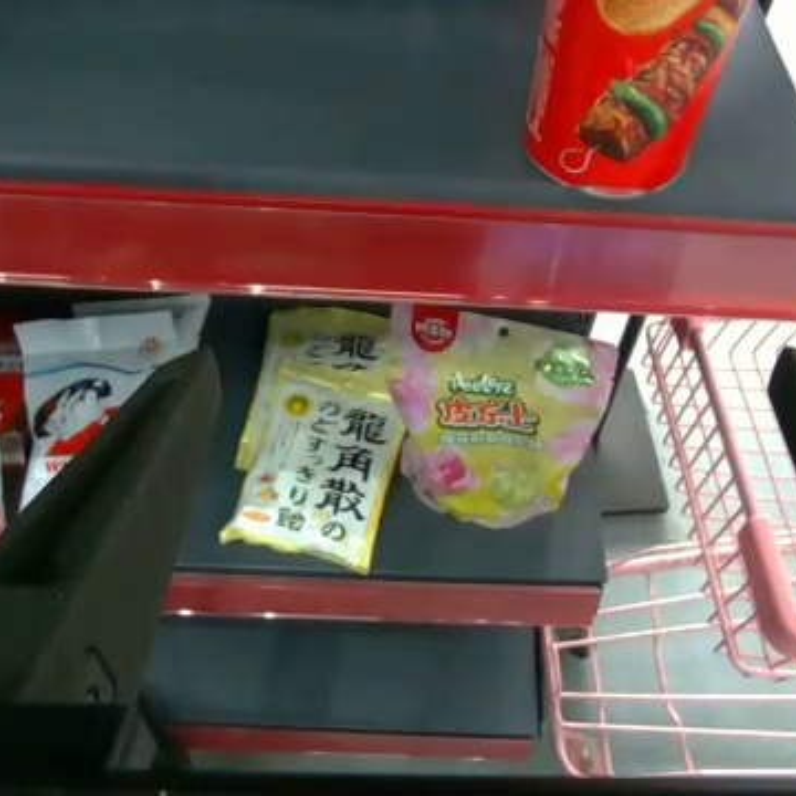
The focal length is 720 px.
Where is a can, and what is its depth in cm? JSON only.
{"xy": [631, 56], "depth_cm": 23.0}
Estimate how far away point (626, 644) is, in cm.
107.1
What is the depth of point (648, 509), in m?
1.205
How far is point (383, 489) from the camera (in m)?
0.652
